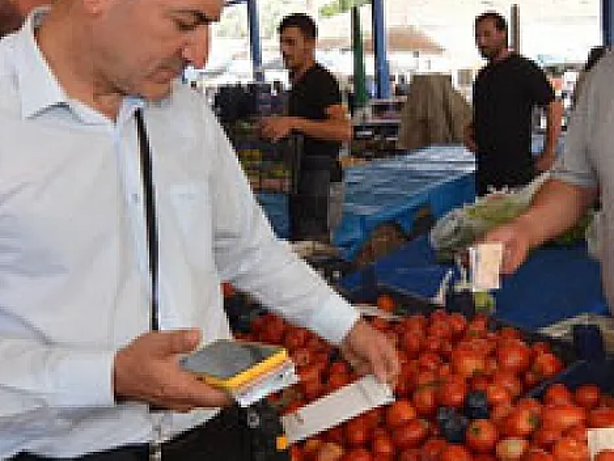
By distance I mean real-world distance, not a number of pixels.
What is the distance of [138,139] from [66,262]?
274 millimetres

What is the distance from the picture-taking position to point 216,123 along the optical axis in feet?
6.08

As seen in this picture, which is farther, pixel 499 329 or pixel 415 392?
pixel 499 329

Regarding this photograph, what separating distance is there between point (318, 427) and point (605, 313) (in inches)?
78.5

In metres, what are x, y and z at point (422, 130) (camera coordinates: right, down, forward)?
(1.40, -1.21, 9.37)

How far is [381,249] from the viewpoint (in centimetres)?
529

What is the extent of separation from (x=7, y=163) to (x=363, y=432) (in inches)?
45.7

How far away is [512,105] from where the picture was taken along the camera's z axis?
5072 millimetres

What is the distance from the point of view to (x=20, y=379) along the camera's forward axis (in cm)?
130

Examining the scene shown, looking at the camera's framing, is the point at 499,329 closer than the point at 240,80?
Yes

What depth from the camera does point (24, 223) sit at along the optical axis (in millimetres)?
1378

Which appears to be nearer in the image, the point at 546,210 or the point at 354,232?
the point at 546,210

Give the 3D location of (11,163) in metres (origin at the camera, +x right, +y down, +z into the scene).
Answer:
(-0.48, -0.11, 1.37)

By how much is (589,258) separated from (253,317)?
6.22 ft

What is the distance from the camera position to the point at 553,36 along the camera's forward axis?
19.4 m

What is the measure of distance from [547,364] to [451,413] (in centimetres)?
42

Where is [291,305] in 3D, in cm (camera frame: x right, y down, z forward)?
(-3, 18, 195)

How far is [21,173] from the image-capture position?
1.38m

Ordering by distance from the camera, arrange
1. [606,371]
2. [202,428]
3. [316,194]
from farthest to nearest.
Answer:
1. [316,194]
2. [606,371]
3. [202,428]

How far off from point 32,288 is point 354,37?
15.3 meters

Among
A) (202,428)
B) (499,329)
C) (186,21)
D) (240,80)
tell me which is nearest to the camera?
(186,21)

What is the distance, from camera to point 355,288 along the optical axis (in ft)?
10.2

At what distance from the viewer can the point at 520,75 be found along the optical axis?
5.06 m
